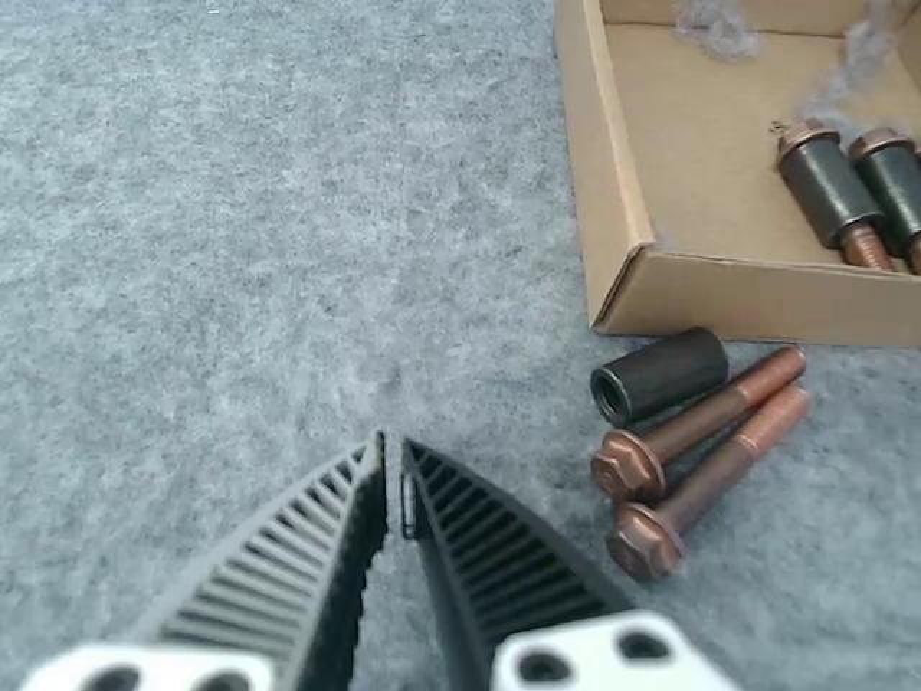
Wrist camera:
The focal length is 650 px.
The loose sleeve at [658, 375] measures 2 cm across.
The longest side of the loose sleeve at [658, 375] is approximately 4 cm.
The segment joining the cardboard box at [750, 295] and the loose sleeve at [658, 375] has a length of 3 cm.
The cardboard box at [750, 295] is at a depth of 18 cm.
